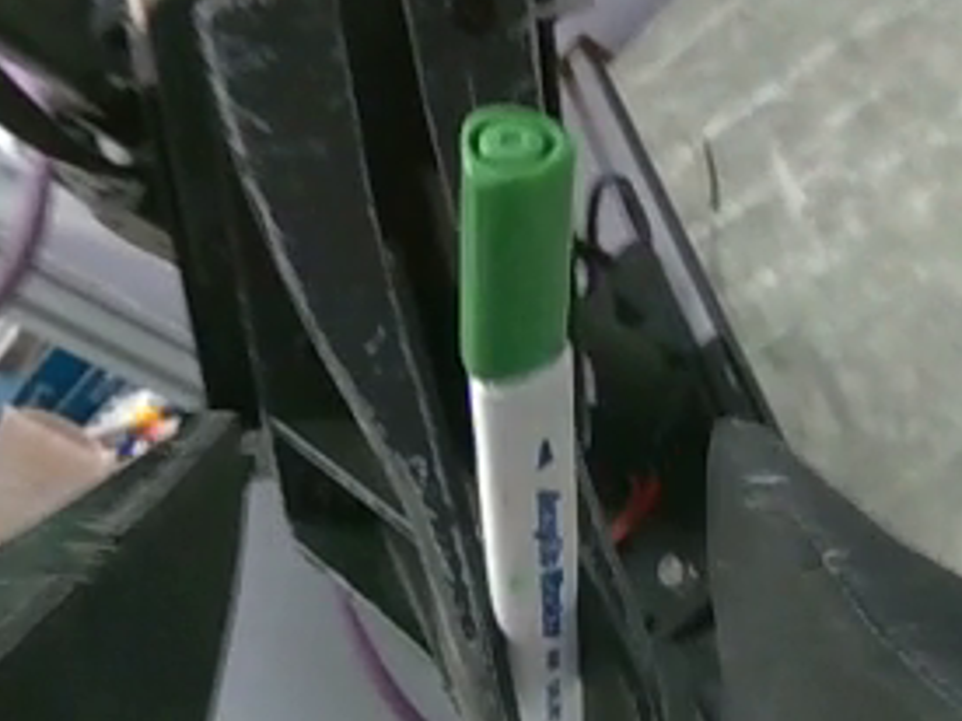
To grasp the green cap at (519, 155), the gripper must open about 1.2 cm.
